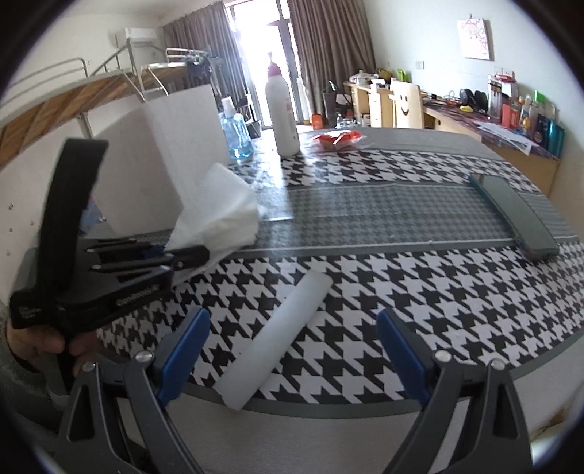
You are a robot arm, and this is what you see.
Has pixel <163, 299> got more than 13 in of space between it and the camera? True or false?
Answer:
false
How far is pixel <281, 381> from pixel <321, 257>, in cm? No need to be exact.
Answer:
approximately 10 cm
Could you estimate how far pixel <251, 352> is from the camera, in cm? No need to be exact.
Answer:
approximately 13 cm
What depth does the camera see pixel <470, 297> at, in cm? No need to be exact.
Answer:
approximately 13 cm
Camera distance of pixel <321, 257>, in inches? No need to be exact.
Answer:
approximately 7 in
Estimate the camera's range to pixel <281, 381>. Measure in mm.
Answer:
approximately 118 mm
